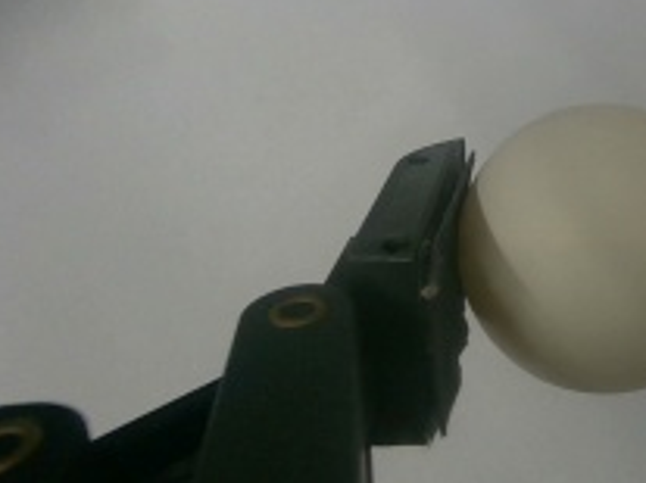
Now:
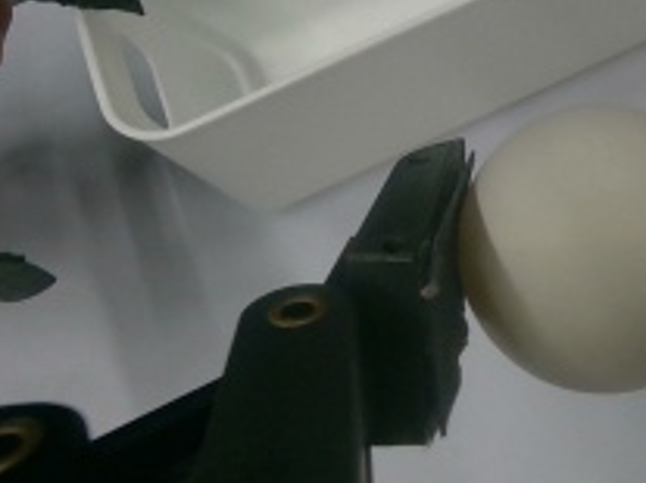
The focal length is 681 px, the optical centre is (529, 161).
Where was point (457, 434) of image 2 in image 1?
[268, 30]
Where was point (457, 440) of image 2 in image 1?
[269, 34]
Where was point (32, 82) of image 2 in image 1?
out of view
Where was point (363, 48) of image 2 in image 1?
out of view
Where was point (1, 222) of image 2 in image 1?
out of view
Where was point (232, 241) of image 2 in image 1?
out of view
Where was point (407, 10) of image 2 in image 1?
out of view
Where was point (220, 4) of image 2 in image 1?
out of view
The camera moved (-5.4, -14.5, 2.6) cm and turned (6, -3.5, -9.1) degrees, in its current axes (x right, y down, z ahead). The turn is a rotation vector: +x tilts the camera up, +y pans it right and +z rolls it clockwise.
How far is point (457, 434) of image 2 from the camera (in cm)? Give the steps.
In image 1: (268, 30)
Lens distortion: small
With the camera's turn undone = (268, 30) rotated by (-6, 3.5, 9.1) degrees = (336, 70)
Parallax in y = 70 - 434 = -364 px
Pixels from centre = 70 - 161 = -91 px
Depth = (focal length * move down - pixels from centre * move ahead) / parallax = (681 * (-14.5) - (-91) * 2.6) / (-364) = (-9874.5 - (-236.6)) / (-364) = -9637.9 / (-364) = 26.5 cm
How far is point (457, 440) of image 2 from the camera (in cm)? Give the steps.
In image 1: (269, 34)
Lens distortion: small
With the camera's turn undone = (269, 34) rotated by (-6, 3.5, 9.1) degrees = (336, 74)
Parallax in y = 74 - 440 = -366 px
Pixels from centre = 74 - 161 = -87 px
Depth = (focal length * move down - pixels from centre * move ahead) / parallax = (681 * (-14.5) - (-87) * 2.6) / (-366) = (-9874.5 - (-226.2)) / (-366) = -9648.3 / (-366) = 26.4 cm
